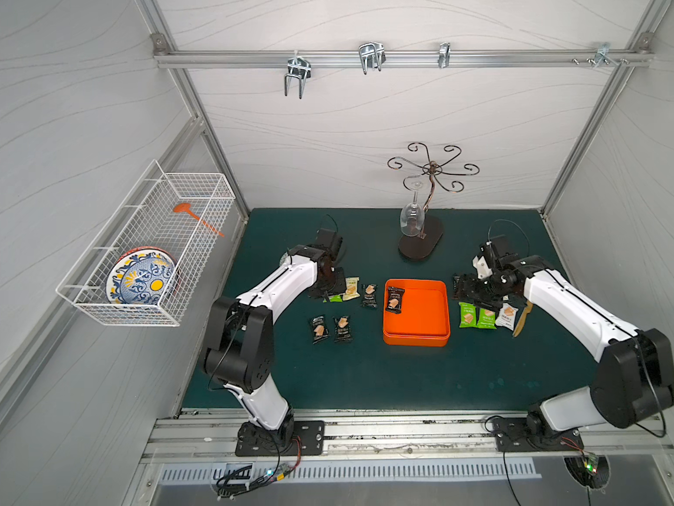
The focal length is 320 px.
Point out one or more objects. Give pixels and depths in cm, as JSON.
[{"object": "black cookie packet in box", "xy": [320, 332], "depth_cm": 90.4}, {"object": "black cookie packet", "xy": [342, 335], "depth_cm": 90.3}, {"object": "colourful patterned plate", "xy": [143, 275], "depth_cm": 63.3}, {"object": "metal hook", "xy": [601, 56], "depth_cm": 78.1}, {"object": "clear wine glass", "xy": [412, 214], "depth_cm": 89.9}, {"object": "metal hook small", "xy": [445, 54], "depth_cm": 80.5}]
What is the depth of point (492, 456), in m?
0.74
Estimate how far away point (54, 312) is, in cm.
52.8
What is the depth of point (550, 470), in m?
0.71
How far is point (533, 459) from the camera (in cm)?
72.5
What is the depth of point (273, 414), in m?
0.61
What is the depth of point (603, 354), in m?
0.44
